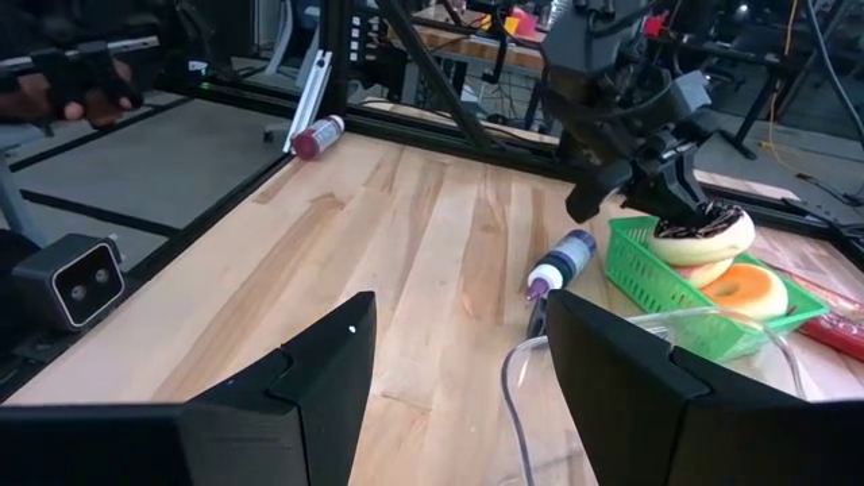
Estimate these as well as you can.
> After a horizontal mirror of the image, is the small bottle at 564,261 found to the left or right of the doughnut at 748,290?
right
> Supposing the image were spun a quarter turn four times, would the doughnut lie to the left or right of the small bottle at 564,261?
right
